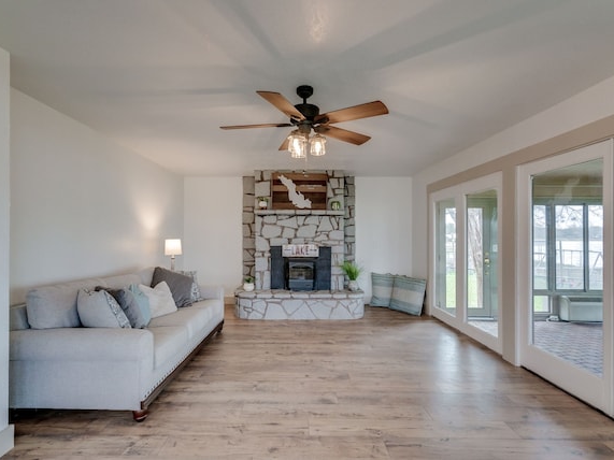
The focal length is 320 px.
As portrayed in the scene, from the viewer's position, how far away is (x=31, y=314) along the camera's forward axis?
2.33 metres

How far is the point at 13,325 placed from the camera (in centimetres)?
230

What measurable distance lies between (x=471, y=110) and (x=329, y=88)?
55.2 inches

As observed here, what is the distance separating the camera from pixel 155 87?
7.97 ft

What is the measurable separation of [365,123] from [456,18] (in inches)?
60.4

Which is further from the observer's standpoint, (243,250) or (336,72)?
(243,250)

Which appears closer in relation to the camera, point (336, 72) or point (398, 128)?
point (336, 72)

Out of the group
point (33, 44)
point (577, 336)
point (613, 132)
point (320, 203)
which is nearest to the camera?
point (33, 44)

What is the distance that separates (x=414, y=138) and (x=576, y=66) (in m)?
1.65

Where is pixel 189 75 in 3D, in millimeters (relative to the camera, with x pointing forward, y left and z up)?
(2255, 844, 1107)

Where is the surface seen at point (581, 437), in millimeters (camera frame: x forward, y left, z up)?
(2212, -1839, -1399)

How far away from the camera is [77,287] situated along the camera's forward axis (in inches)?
106

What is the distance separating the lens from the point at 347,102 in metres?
2.74

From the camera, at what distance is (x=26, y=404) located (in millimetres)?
2203

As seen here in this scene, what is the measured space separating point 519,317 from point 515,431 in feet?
4.61

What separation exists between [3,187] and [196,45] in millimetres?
1470

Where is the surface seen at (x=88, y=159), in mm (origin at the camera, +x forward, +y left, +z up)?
(3349, 2356, 760)

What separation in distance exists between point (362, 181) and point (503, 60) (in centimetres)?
410

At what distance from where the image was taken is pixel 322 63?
6.96ft

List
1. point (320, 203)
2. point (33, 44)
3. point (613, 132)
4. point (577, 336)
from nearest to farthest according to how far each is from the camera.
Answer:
point (33, 44)
point (613, 132)
point (577, 336)
point (320, 203)

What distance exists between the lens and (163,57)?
2025 mm

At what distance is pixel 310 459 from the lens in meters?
1.93

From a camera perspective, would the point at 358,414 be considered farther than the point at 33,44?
Yes
